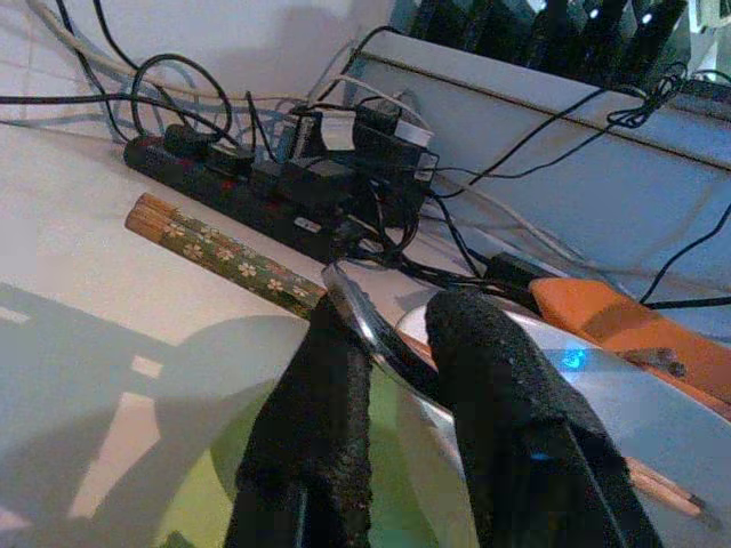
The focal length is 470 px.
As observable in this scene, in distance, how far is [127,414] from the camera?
7.06 inches

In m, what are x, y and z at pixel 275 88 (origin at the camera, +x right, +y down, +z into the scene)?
(-0.127, -0.257, 0.634)

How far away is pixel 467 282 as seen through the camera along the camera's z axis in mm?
468

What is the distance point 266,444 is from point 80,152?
485 millimetres

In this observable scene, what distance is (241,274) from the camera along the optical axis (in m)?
0.111

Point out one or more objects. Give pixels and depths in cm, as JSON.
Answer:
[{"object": "metal utensil handle", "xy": [366, 324], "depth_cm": 8.4}]

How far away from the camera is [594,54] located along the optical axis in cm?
55.9

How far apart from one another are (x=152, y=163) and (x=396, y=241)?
0.281 m

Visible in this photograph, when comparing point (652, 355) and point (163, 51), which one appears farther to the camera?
point (163, 51)

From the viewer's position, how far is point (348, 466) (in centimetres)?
6.1

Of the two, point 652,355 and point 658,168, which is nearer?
point 652,355

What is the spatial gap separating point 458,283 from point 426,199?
0.671 feet

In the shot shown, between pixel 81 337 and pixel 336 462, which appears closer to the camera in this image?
pixel 336 462

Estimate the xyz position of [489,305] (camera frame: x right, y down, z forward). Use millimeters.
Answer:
(23, 6, 86)

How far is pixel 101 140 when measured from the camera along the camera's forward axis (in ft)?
1.635

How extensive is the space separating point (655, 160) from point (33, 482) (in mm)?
555

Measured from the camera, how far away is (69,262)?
0.882ft

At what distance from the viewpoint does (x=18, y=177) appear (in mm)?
348
